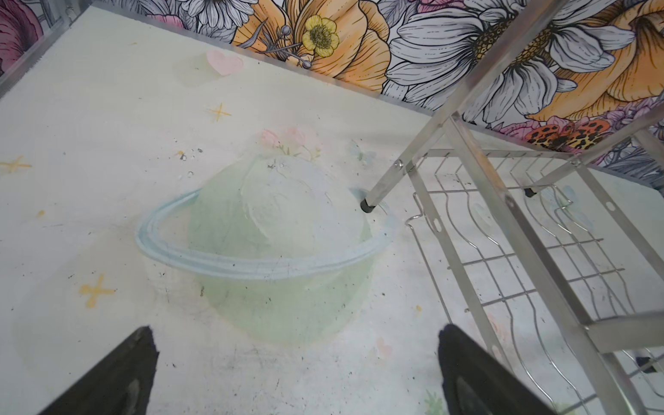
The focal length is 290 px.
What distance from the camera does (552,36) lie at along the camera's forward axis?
0.448 meters

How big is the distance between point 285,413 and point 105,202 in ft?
0.737

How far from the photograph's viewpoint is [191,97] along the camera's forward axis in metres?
0.330

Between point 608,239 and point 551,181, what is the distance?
0.485ft

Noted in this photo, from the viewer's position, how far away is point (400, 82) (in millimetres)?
497

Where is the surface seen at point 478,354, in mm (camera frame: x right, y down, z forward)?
(40, 38, 90)

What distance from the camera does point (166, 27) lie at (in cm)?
37.6

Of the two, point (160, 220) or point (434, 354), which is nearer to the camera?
point (160, 220)

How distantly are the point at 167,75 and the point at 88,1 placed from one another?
0.571ft

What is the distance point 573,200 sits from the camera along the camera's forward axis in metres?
0.552

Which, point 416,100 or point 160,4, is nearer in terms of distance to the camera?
point 160,4

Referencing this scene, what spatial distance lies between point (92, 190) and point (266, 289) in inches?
7.04

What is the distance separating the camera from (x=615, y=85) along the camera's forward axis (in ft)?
1.730

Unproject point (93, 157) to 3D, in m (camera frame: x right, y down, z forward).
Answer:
(-0.231, -0.045, 0.252)

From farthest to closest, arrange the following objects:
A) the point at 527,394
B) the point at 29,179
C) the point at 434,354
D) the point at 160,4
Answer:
the point at 160,4 → the point at 434,354 → the point at 29,179 → the point at 527,394

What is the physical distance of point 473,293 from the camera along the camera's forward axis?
248mm

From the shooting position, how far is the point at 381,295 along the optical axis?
31.0 cm

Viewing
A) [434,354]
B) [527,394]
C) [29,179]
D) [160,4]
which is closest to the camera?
[527,394]

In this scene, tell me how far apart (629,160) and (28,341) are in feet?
3.195

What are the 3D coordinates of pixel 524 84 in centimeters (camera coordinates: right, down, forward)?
(32.4, -19.9, 51.4)

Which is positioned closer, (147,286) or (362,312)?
(147,286)

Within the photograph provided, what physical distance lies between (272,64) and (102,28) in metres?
0.227

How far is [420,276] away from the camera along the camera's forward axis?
34.0cm
